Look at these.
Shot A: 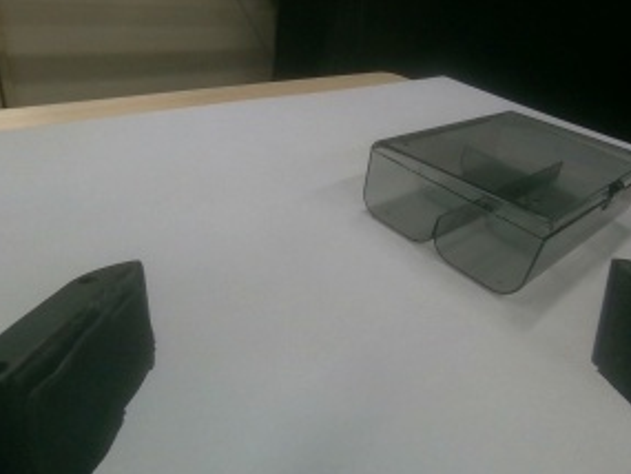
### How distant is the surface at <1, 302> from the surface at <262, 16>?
about 5.9 feet

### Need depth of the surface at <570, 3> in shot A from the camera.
about 2.4 feet

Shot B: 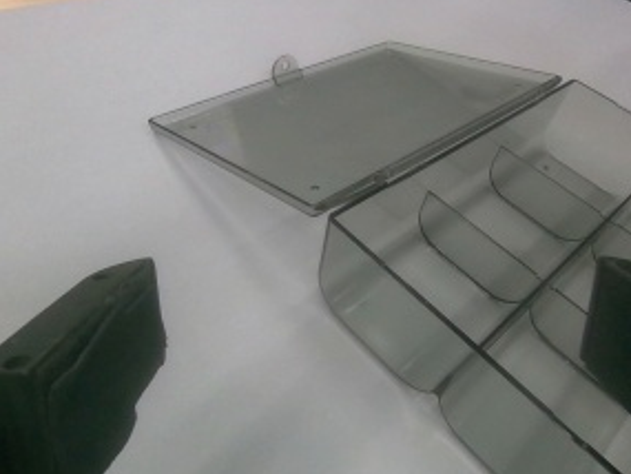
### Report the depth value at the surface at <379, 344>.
about 0.6 feet

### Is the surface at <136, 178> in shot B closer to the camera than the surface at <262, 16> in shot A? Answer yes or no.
yes

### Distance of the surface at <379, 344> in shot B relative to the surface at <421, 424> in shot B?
about 0.1 feet

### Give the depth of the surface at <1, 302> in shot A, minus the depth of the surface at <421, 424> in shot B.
0.2 feet

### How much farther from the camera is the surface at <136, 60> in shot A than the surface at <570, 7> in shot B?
3.7 feet

